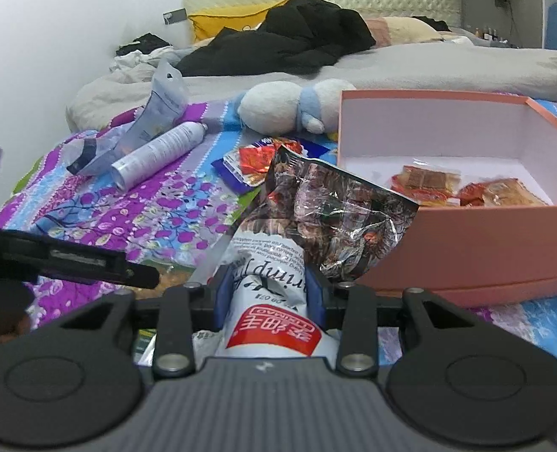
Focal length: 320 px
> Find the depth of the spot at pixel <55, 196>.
527 mm
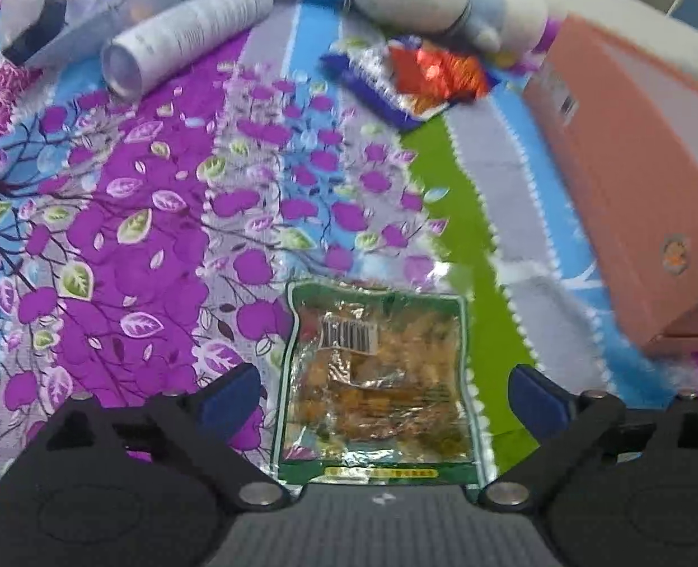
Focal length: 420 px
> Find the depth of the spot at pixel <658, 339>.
218 mm
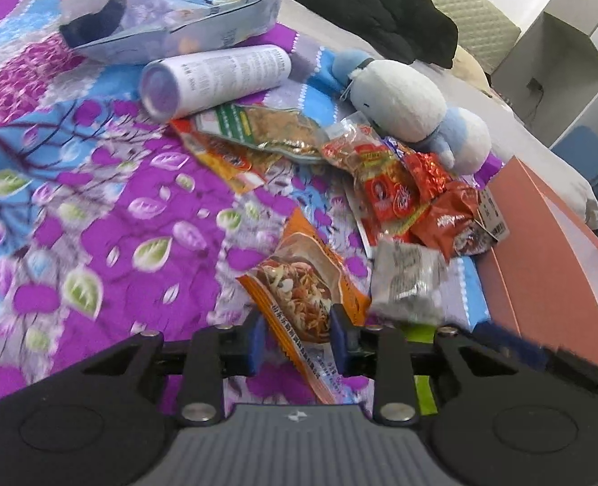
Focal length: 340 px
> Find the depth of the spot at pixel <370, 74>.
398 mm
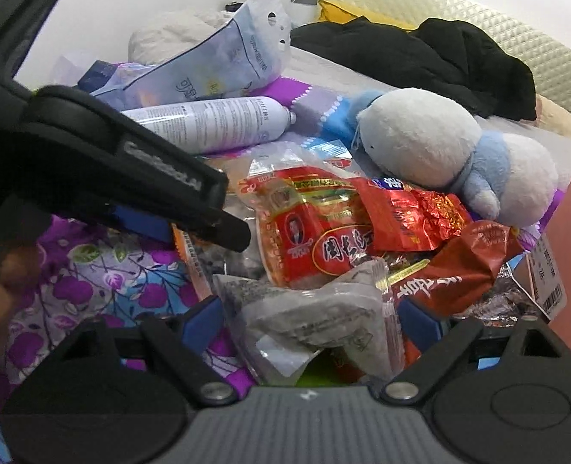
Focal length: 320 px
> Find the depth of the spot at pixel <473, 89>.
609 mm
